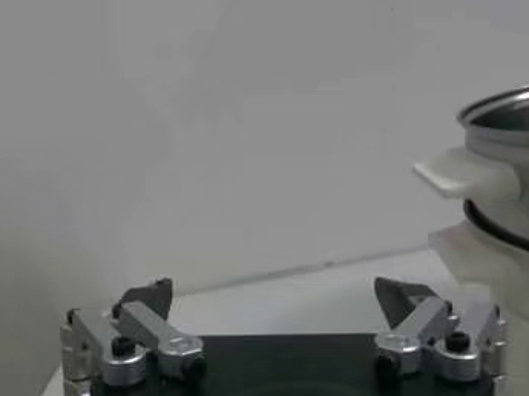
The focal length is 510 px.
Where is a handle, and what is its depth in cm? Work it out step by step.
Location: (466, 177)
Edge pixels: (417, 173), (515, 173)
Apparent size = 515 - 417 = 98 px
True size ≈ 6.5 cm
Distance = focal length · true size / apparent size = 510 · 6.5 / 98 = 33.8 cm
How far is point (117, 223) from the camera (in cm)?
69.8
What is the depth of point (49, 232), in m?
0.701
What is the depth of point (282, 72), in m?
0.654
